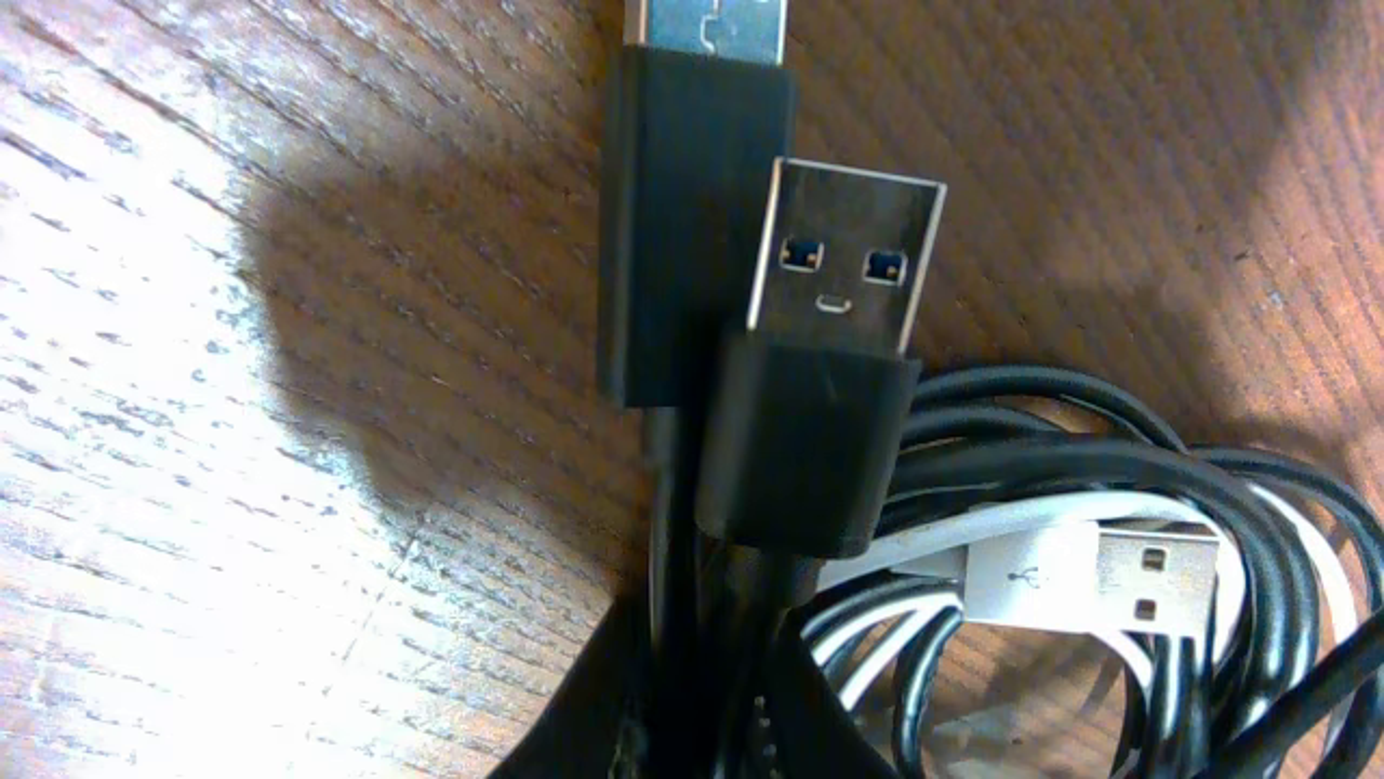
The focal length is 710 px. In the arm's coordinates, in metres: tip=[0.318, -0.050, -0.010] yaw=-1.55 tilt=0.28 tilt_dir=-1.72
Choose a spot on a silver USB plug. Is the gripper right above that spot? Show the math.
Silver USB plug: at (853, 217)
Spot straight below the gripper: (690, 639)
Gap right in the image ~ 0.009 m
Gap up in the image ~ 0.061 m
Image right, in the arm's axes = (cos(yaw), sin(yaw)) = (cos(-1.55), sin(-1.55)) = (0.021, -1.000)
Image up, in the arm's axes = (-sin(yaw), cos(yaw)) = (1.000, 0.021)
Move = gap right * image right + gap up * image up = 0.009 * (0.021, -1.000) + 0.061 * (1.000, 0.021) = (0.061, -0.008) m
Goal = tip + move = (0.318, -0.050) + (0.061, -0.008) = (0.379, -0.058) m
Length of the move = sqrt(0.061**2 + (-0.008)**2) = 0.062 m
Lined up (within 0.02 m)? 0.062 >= 0.02, so no
